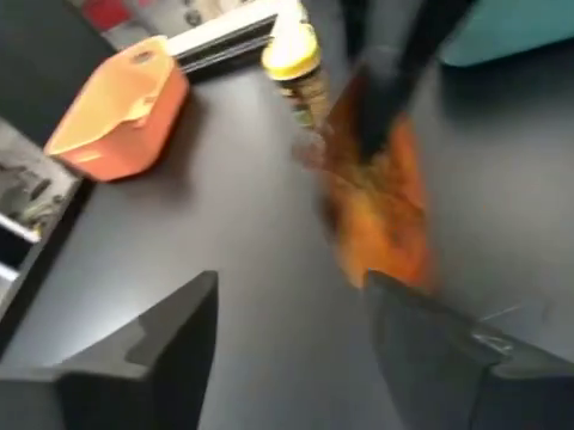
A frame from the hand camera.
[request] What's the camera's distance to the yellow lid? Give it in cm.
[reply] About 28.7 centimetres.
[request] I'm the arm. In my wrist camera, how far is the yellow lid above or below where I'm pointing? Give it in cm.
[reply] Up by 7.4 centimetres.
